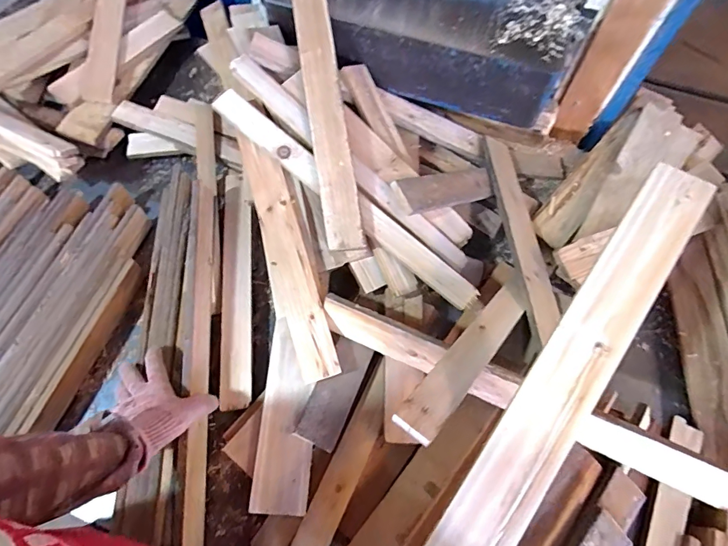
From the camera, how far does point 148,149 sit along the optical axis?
2.839 ft

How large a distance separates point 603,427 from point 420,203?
0.401 metres

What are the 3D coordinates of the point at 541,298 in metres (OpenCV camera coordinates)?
(0.281, 0.040, 0.657)

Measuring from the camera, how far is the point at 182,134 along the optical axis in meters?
0.848

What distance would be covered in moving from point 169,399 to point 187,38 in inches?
34.99

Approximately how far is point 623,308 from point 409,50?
527 millimetres

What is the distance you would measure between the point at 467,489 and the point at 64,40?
3.720 ft

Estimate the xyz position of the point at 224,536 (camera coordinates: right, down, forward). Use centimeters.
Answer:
(-19.9, 37.5, 59.2)

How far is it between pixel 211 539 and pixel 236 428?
0.487 feet

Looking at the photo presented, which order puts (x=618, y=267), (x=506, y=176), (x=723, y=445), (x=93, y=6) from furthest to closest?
(x=93, y=6)
(x=506, y=176)
(x=723, y=445)
(x=618, y=267)

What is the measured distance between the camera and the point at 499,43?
68.4 centimetres

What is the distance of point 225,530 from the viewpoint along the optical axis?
595 millimetres

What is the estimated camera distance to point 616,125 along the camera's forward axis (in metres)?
0.891

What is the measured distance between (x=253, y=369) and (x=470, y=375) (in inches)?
14.09

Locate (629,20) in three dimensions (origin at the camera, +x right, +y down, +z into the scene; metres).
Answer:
(0.443, -0.423, 0.694)

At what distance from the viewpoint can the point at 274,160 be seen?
0.665 metres

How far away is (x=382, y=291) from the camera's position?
2.285 ft

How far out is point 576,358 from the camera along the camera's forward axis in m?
0.459

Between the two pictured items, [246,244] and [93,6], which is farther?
[93,6]

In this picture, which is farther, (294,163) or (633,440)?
(294,163)

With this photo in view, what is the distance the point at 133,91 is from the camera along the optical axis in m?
0.890

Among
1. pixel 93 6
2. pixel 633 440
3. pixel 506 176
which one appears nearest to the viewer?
pixel 633 440

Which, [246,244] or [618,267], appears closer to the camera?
[618,267]
